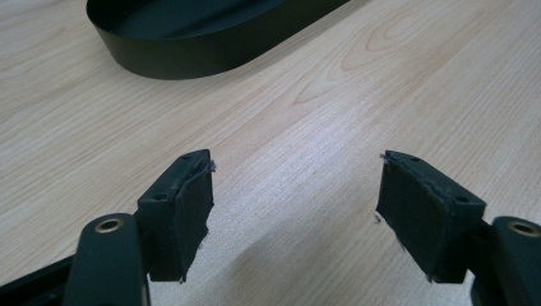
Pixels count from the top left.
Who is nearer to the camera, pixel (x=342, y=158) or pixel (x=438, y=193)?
Pixel (x=438, y=193) is closer.
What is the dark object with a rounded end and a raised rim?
A tray.
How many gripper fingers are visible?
Two fingers.
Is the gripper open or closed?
The gripper is open.
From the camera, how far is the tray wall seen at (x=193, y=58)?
The depth is 182 mm.
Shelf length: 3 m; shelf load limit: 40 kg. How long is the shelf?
The shelf is 3 m long.
